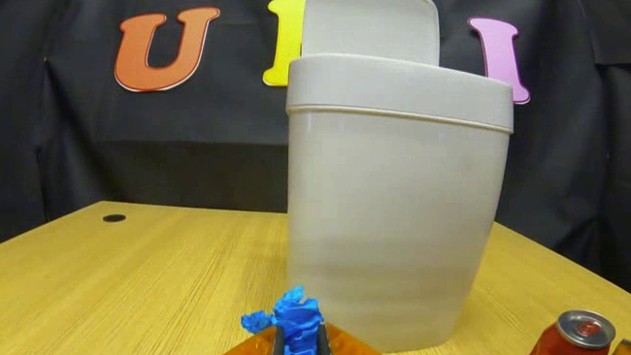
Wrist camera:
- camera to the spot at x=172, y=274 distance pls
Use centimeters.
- 37.7 centimeters.
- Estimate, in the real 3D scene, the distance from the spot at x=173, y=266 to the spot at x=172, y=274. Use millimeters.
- 26 millimeters or so.
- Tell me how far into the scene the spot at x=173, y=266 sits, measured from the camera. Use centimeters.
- It's 40.1 centimeters away.
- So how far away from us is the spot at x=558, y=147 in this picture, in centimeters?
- Roughly 65.0 centimeters.
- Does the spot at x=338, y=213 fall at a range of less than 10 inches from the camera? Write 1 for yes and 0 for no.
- 1
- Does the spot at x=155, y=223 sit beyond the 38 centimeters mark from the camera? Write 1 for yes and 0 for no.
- 1
